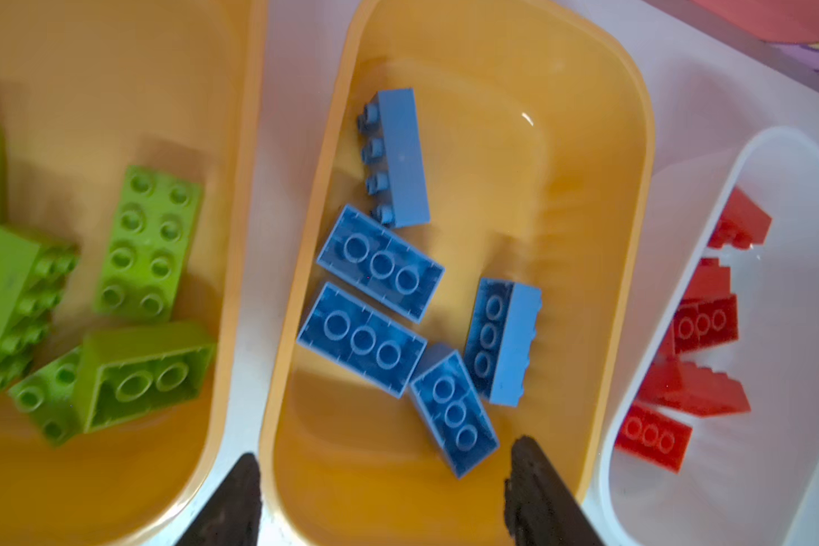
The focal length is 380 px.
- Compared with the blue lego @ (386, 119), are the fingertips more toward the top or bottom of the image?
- bottom
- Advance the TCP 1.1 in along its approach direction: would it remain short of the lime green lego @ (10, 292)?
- yes
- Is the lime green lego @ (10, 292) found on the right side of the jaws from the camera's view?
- no
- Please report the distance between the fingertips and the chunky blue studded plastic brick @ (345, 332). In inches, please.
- approximately 4.0 in
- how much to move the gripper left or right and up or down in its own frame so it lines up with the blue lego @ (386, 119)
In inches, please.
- 0.7 in to the right; 2.5 in up
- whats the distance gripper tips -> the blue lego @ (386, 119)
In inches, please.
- approximately 5.9 in
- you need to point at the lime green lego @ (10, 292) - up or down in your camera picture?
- up
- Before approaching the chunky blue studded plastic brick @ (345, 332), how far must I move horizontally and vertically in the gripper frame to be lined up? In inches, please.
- 0.1 in to the left; 1.2 in down
